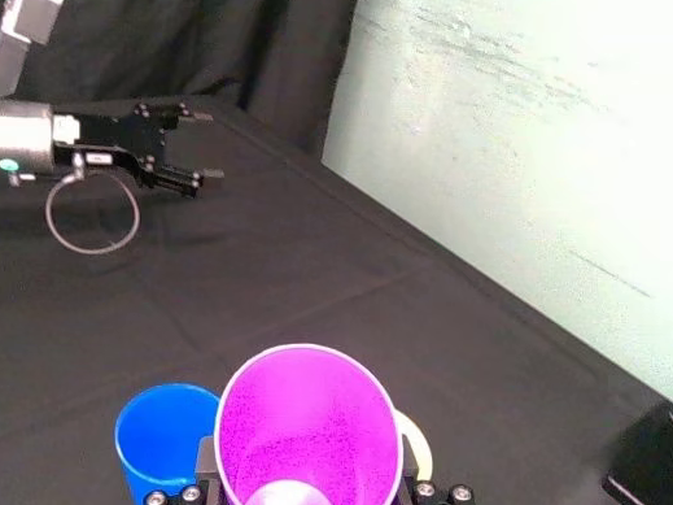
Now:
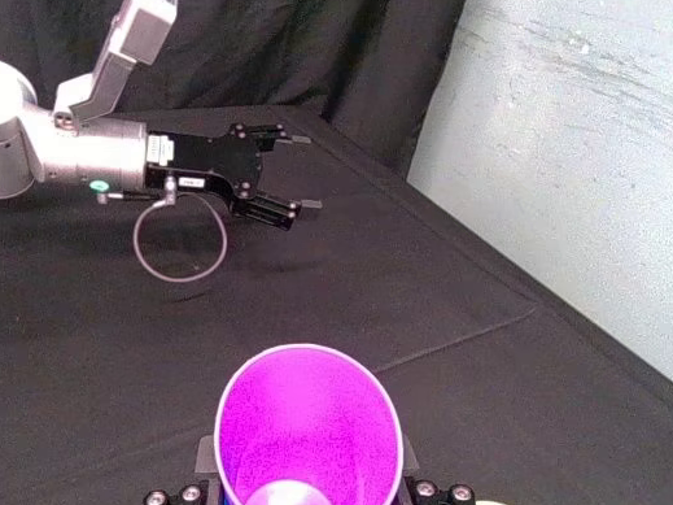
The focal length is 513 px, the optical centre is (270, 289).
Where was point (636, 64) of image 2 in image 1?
[508, 44]
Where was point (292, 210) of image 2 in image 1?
[196, 180]
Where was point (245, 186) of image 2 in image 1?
[150, 159]
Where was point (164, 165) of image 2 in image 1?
[71, 143]
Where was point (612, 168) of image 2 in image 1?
[497, 138]
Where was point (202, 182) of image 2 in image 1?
[109, 158]
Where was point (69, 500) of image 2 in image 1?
out of view
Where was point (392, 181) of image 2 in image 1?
[302, 159]
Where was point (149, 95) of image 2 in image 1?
[64, 87]
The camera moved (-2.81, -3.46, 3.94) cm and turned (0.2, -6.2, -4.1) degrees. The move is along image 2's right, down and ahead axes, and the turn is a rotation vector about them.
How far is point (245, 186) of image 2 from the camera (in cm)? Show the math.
Same point in image 1: (150, 159)
Lens distortion: small
Corrected for the turn = (150, 159) rotated by (-0.2, 6.2, 4.1) degrees = (217, 157)
Shift in y = 157 - 186 = -29 px
Pixels from centre = 157 - 289 = -132 px
Depth = (focal length * move down - pixels from centre * move ahead) / shift = (513 * (-3.46) - (-132) * 3.94) / (-29) = (-1774.98 - (-520.08)) / (-29) = -1254.9 / (-29) = 43.3 cm
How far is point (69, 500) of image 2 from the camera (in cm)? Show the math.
Same point in image 1: out of view, so can't triangulate
Depth ~ 31.6 cm
